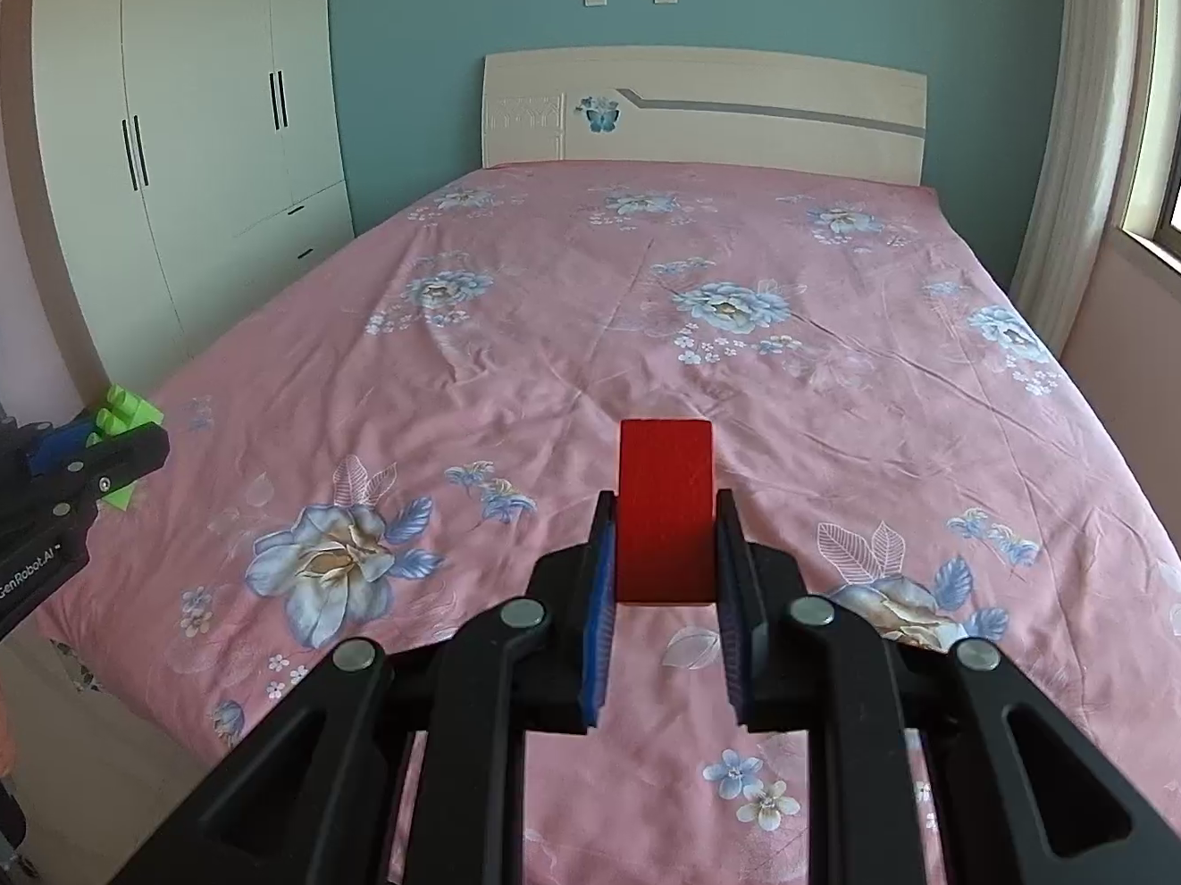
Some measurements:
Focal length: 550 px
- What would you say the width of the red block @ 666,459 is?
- 1.9 cm.
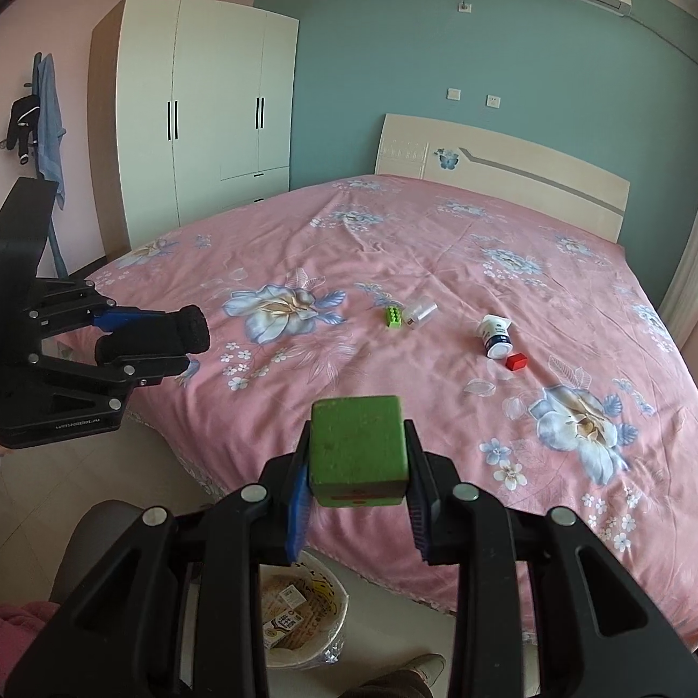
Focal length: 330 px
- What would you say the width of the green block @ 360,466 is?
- 2.9 cm.
